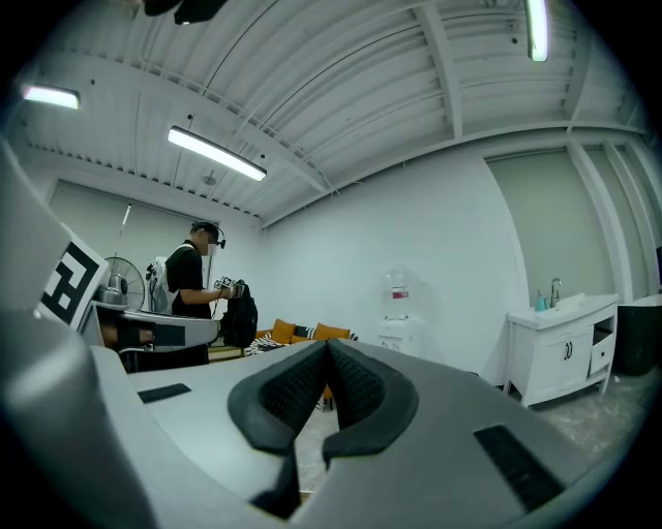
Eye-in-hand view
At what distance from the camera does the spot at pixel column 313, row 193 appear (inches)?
Approx. 98.7 inches
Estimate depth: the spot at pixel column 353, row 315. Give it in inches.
Approx. 73.1 inches
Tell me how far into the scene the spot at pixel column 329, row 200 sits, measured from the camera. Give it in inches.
Approx. 97.7 inches
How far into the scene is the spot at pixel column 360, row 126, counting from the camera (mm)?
Approx. 1450 millimeters
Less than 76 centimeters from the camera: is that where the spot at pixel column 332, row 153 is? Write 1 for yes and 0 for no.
0
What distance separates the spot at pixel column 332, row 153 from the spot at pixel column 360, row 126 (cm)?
Approx. 51.7 centimeters
